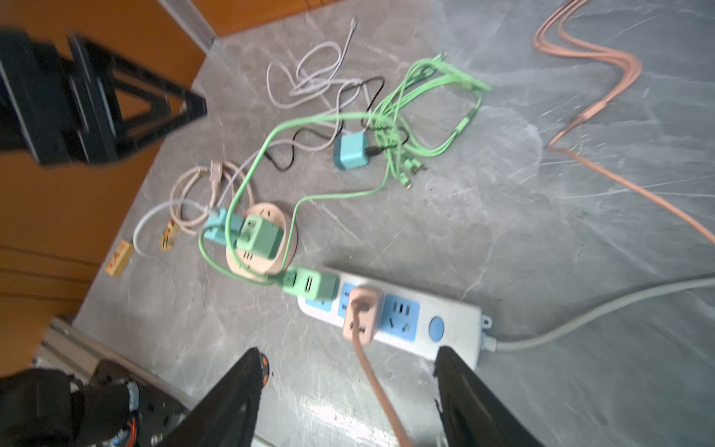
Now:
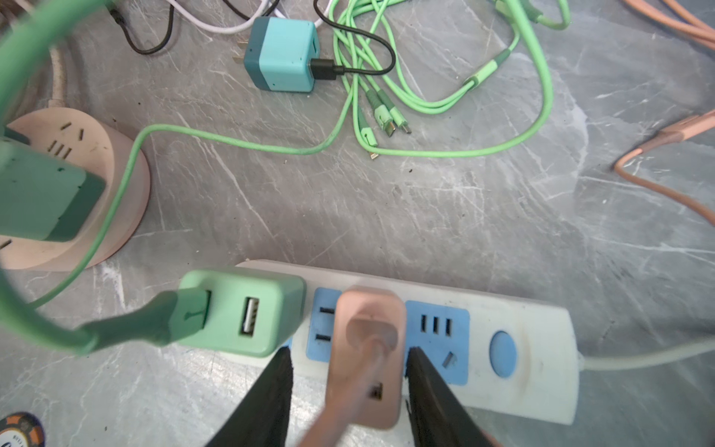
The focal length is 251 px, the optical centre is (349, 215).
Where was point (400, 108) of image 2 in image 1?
[418, 157]
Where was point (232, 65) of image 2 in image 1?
[325, 163]
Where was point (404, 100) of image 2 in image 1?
[418, 153]
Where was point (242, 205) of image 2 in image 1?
[343, 230]
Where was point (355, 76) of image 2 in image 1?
[388, 149]
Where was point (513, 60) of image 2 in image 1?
[482, 111]
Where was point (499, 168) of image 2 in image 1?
[485, 173]
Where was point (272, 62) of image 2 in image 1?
[346, 156]
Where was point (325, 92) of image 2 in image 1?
[375, 162]
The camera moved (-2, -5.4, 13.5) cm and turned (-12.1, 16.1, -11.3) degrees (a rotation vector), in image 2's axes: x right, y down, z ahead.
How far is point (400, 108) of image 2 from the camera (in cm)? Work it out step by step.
In image 1: (418, 157)
Lens distortion: small
Without the rotation = (418, 157) rotated by (12.1, -16.1, 11.3) degrees = (364, 110)
Disparity in x = 364 - 400 = -36 px
Pixels from centre = 364 - 349 = 15 px
Depth = (focal length * move right - pixels from centre * move ahead) / disparity = (251 * (-2) - 15 * 13.5) / (-36) = (-502 - 202.5) / (-36) = -704.5 / (-36) = 19.6 cm
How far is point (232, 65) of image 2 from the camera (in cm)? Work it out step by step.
In image 1: (325, 163)
Lens distortion: small, but non-square pixels can throw off triangulation
Depth by eye: about 20.4 cm
